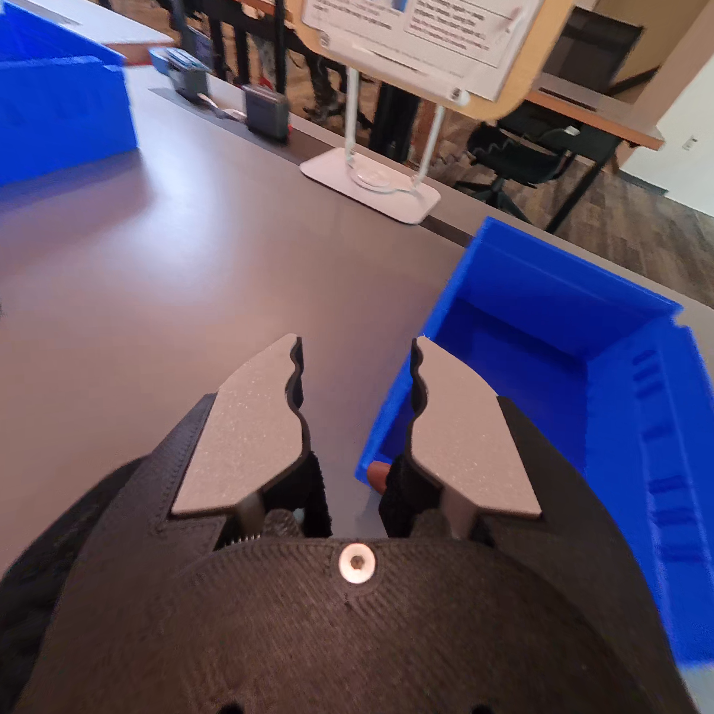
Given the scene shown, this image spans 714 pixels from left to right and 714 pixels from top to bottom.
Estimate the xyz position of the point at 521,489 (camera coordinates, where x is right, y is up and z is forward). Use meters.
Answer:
(0.036, -0.029, 0.066)

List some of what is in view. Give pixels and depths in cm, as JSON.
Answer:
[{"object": "blue bin", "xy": [390, 417], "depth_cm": 18.8}, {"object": "desk", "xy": [193, 278], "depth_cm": 32.2}, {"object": "small dark case", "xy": [266, 113], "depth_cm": 53.4}]

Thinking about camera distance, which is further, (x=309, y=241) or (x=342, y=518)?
(x=309, y=241)

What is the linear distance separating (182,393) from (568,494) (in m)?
0.263

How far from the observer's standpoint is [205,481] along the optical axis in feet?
0.219

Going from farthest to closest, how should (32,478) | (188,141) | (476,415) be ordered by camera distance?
1. (188,141)
2. (32,478)
3. (476,415)

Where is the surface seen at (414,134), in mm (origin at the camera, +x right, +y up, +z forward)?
(460, 1798, 2416)

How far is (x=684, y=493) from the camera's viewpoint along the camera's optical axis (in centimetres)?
20.3

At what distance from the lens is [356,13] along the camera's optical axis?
15.07 inches

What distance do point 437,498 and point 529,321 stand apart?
1.210ft

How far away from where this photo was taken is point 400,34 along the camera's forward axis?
0.376m

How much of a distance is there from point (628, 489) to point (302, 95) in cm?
378.0

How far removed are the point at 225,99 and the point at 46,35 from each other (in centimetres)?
28.5

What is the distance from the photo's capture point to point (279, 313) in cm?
31.9

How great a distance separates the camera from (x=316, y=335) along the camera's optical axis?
12.31 inches

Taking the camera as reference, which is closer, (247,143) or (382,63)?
(382,63)

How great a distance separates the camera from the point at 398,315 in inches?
14.00

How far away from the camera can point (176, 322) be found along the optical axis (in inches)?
11.26
